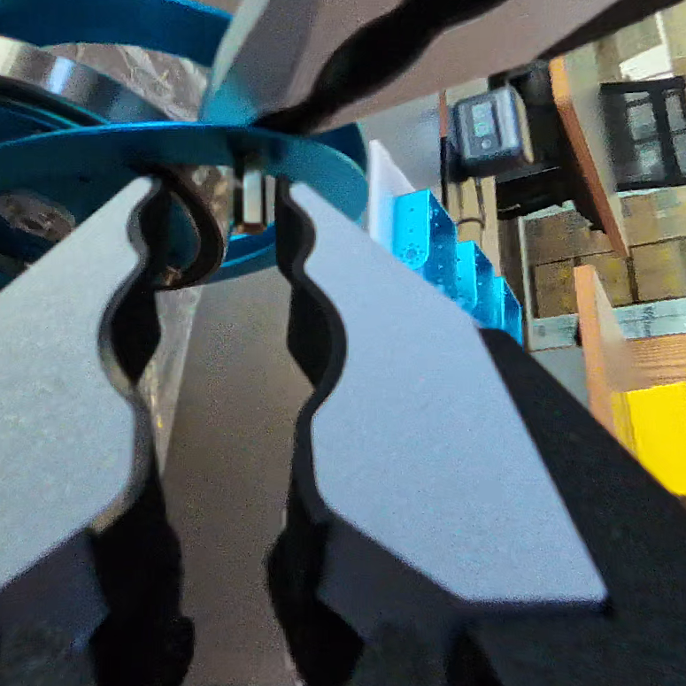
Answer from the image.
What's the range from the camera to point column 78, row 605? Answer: 7 cm
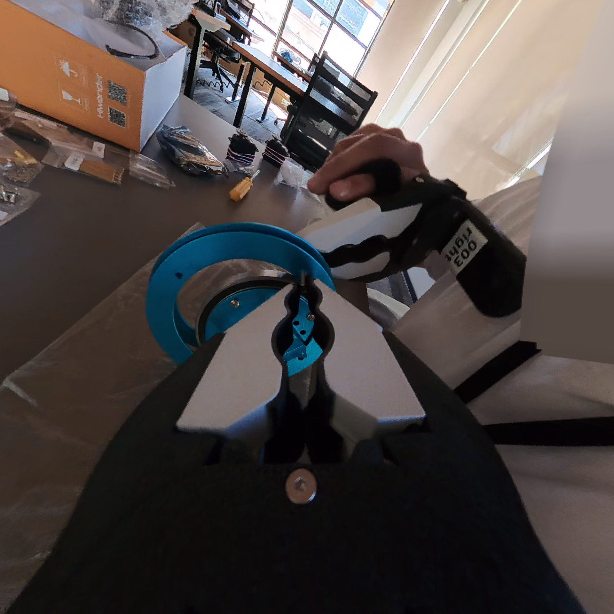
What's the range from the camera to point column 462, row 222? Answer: 21 cm
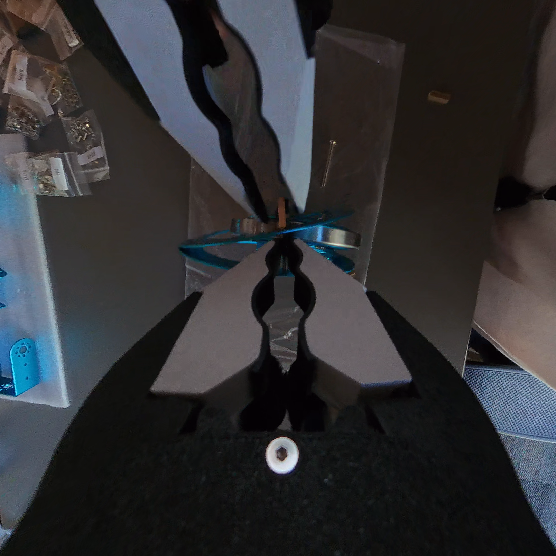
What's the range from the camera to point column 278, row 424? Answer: 29 cm
